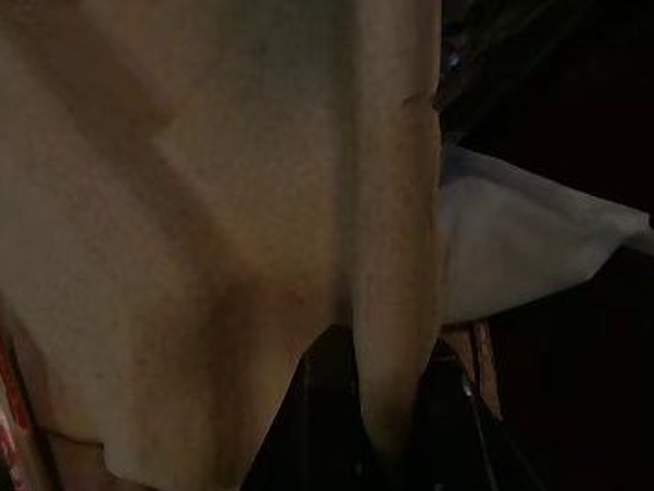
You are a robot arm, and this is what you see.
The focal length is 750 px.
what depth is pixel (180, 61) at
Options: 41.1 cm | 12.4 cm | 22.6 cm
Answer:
12.4 cm
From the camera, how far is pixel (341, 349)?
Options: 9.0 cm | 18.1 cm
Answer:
9.0 cm
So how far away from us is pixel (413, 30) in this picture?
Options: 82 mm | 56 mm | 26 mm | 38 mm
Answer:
82 mm
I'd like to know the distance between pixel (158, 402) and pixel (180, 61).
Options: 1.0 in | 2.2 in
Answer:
2.2 in
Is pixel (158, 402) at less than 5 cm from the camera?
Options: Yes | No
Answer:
No
